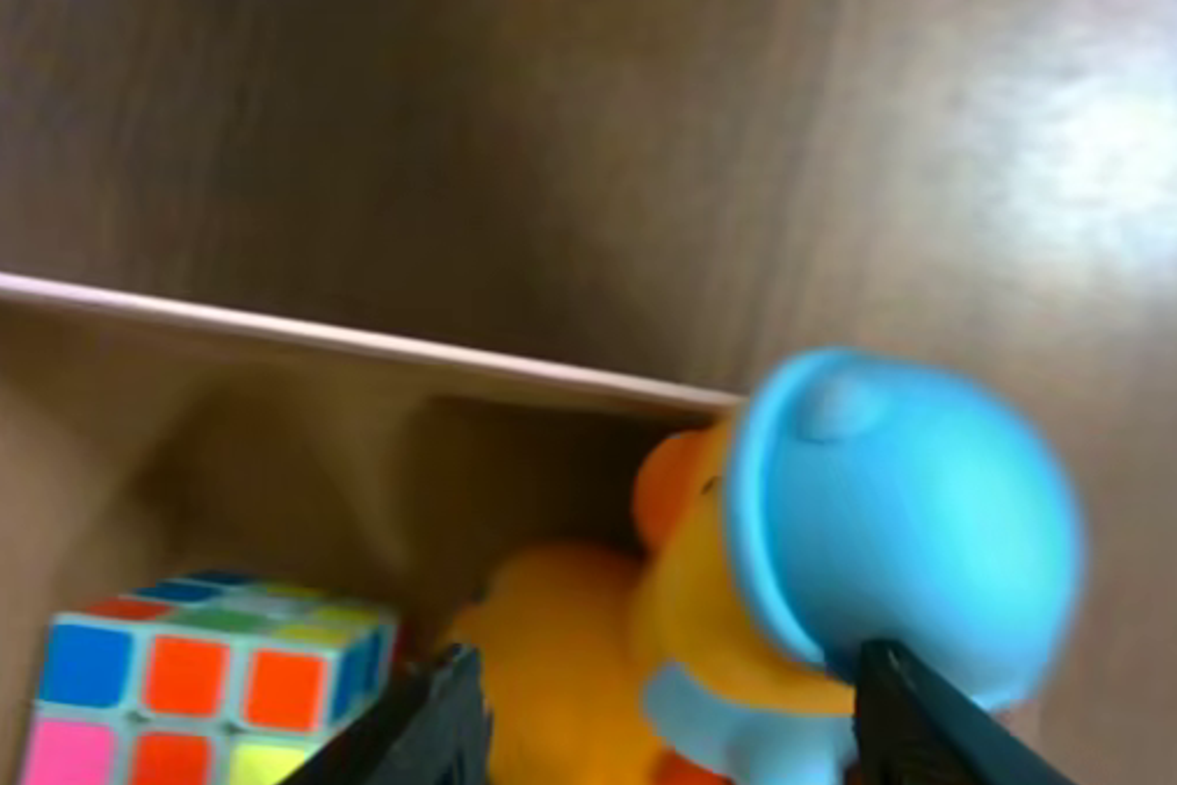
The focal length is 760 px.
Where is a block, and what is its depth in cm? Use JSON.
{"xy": [68, 746], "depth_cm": 14.9}
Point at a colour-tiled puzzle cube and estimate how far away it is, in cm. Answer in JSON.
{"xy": [219, 667], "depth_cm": 15.2}
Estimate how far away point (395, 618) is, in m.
0.201
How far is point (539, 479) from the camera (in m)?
0.215
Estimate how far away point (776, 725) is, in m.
0.123
